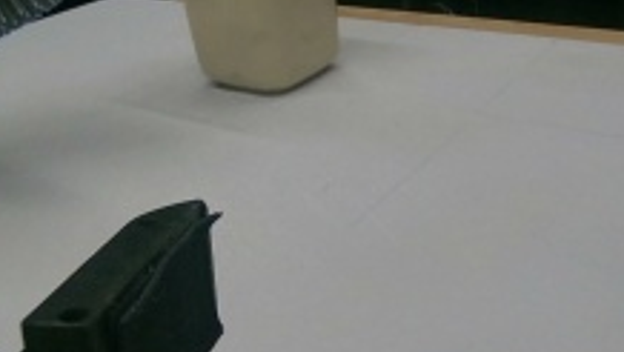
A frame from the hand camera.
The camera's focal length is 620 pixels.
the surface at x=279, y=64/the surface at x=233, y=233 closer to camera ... The surface at x=233, y=233
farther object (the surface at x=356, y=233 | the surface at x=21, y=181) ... The surface at x=21, y=181
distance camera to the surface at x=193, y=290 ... 0.090m
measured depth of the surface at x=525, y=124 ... 0.339m
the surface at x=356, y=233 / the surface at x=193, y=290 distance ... 0.180m
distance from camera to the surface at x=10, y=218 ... 0.316m
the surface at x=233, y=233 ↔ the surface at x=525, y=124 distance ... 0.173m
